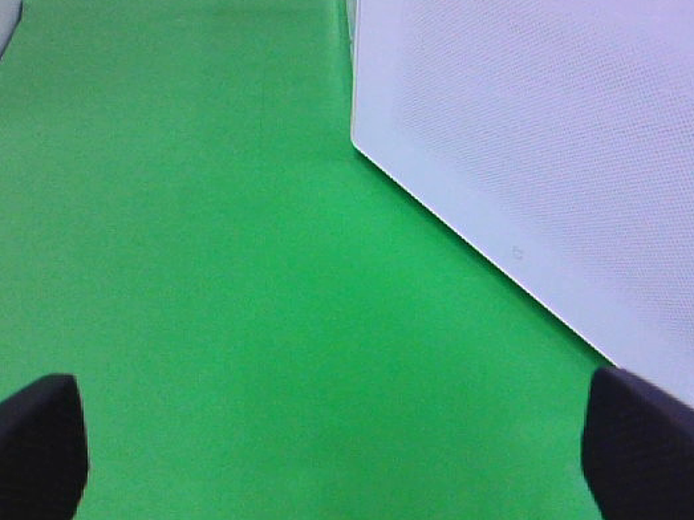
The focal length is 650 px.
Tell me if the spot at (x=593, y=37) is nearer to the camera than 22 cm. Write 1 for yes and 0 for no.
0
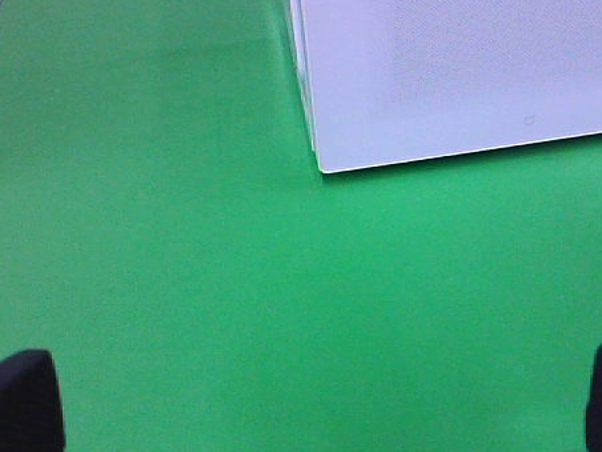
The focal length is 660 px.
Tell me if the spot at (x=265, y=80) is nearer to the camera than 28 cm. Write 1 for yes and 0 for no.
0
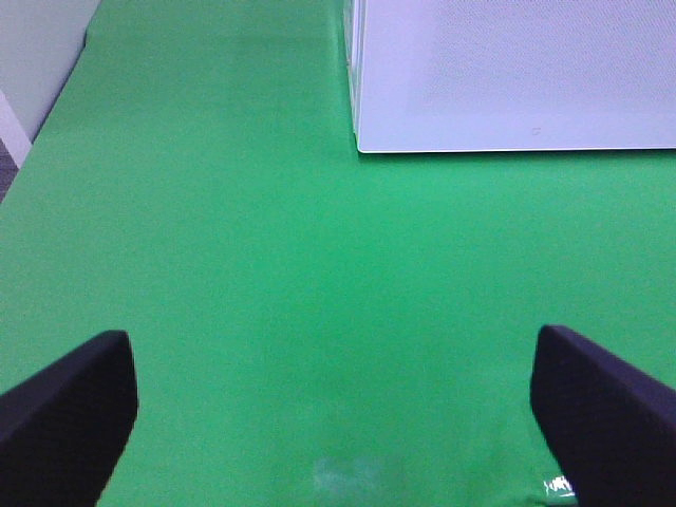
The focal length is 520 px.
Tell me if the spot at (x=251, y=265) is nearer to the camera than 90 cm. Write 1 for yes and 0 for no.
1
